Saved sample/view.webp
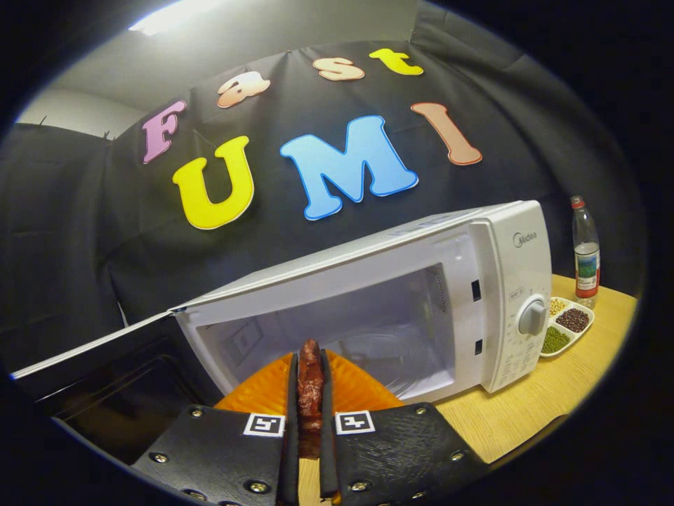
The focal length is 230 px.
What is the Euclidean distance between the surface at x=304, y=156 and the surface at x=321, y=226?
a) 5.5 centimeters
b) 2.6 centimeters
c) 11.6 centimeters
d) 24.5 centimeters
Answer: d
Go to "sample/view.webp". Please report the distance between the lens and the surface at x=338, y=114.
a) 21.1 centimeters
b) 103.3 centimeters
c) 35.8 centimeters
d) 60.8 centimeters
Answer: d
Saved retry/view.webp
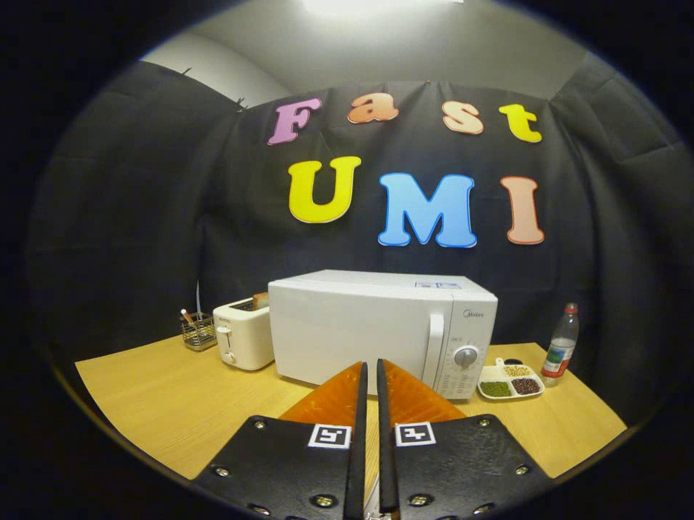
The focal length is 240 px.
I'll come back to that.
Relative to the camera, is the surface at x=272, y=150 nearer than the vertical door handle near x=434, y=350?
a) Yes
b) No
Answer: b
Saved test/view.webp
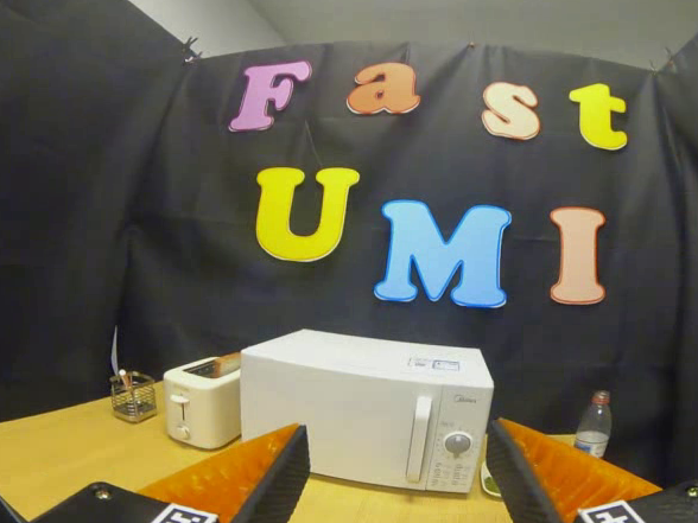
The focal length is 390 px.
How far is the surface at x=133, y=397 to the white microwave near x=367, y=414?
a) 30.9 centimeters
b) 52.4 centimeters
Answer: b
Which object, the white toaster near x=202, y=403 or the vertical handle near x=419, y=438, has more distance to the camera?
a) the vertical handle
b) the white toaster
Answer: b
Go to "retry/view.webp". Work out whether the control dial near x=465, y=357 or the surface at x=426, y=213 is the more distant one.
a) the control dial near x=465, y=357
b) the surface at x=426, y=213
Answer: b
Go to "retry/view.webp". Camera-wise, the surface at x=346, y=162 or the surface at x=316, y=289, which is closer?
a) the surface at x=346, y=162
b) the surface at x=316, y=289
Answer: b
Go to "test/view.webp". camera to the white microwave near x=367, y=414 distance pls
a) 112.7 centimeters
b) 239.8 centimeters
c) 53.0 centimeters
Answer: c
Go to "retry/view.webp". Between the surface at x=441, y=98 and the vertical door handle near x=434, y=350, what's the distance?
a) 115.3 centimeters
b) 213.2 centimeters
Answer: a
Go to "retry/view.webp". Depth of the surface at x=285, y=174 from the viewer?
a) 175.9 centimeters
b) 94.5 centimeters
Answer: b
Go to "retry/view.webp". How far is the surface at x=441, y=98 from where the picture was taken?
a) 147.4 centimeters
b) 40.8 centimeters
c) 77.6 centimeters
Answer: c
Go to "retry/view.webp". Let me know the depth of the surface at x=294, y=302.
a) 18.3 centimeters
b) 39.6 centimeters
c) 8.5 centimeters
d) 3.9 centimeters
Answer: b
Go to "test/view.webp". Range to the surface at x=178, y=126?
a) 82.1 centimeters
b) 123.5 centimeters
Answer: b
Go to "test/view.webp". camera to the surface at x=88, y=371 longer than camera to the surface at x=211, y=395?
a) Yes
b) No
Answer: a
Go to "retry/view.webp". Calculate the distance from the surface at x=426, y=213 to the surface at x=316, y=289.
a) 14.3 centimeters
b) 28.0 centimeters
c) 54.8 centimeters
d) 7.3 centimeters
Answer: c
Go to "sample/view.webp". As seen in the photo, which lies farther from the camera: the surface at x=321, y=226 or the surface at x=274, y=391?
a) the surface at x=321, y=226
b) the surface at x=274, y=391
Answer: a
